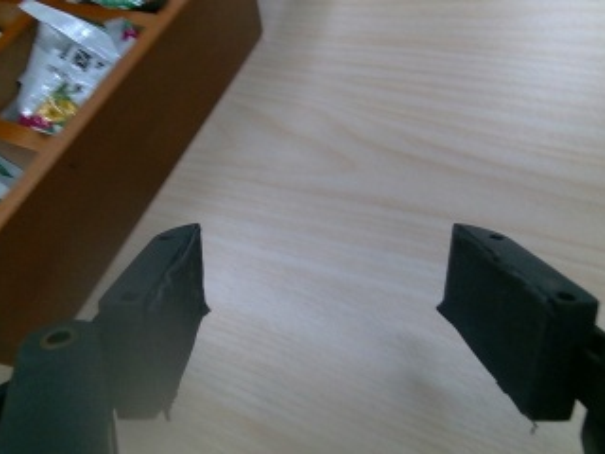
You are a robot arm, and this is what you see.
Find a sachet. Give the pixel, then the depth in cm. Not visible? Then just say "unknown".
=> (65, 65), 16.2 cm
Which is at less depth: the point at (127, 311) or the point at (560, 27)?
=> The point at (127, 311), it seems.
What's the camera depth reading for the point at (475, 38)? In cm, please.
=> Its depth is about 20.6 cm.
